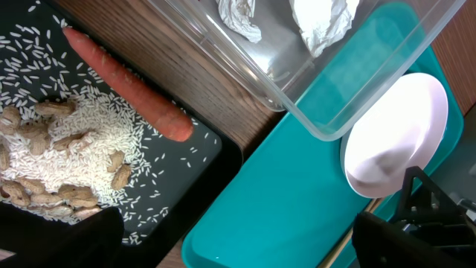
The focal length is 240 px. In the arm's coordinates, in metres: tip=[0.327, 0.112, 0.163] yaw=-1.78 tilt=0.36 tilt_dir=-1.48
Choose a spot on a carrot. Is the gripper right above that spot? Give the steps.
Carrot: pixel (161, 114)
Going straight down, the gripper lands at: (185, 121)
Gap right in the image ~ -0.021 m
Gap up in the image ~ 0.008 m
Image right, in the arm's axes = (cos(yaw), sin(yaw)) = (cos(-1.78), sin(-1.78)) = (-0.208, -0.978)
Image up, in the arm's axes = (-sin(yaw), cos(yaw)) = (0.978, -0.208)
Move = gap right * image right + gap up * image up = -0.021 * (-0.208, -0.978) + 0.008 * (0.978, -0.208) = (0.012, 0.019) m
Goal = tip + move = (0.327, 0.112) + (0.012, 0.019) = (0.339, 0.131) m
Distance to move = sqrt(0.012**2 + 0.019**2) = 0.022 m
Lined up (within 0.02 m)? 0.022 >= 0.02, so no
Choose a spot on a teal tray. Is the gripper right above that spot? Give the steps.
Teal tray: pixel (275, 222)
Going straight down, the gripper lands at: (185, 121)
Gap right in the image ~ 0.119 m
Gap up in the image ~ -0.169 m
Image right, in the arm's axes = (cos(yaw), sin(yaw)) = (cos(-1.78), sin(-1.78)) = (-0.208, -0.978)
Image up, in the arm's axes = (-sin(yaw), cos(yaw)) = (0.978, -0.208)
Move = gap right * image right + gap up * image up = 0.119 * (-0.208, -0.978) + (-0.169) * (0.978, -0.208) = (-0.190, -0.081) m
Goal = tip + move = (0.327, 0.112) + (-0.190, -0.081) = (0.137, 0.031) m
Distance to move = sqrt((-0.190)**2 + (-0.081)**2) = 0.207 m
Lined up (within 0.02 m)? 0.207 >= 0.02, so no
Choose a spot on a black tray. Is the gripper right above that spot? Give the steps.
Black tray: pixel (32, 230)
Going straight down, the gripper lands at: (185, 121)
Gap right in the image ~ -0.148 m
Gap up in the image ~ -0.101 m
Image right, in the arm's axes = (cos(yaw), sin(yaw)) = (cos(-1.78), sin(-1.78)) = (-0.208, -0.978)
Image up, in the arm's axes = (-sin(yaw), cos(yaw)) = (0.978, -0.208)
Move = gap right * image right + gap up * image up = -0.148 * (-0.208, -0.978) + (-0.101) * (0.978, -0.208) = (-0.068, 0.166) m
Goal = tip + move = (0.327, 0.112) + (-0.068, 0.166) = (0.259, 0.278) m
Distance to move = sqrt((-0.068)**2 + 0.166**2) = 0.179 m
Lined up (within 0.02 m)? 0.179 >= 0.02, so no
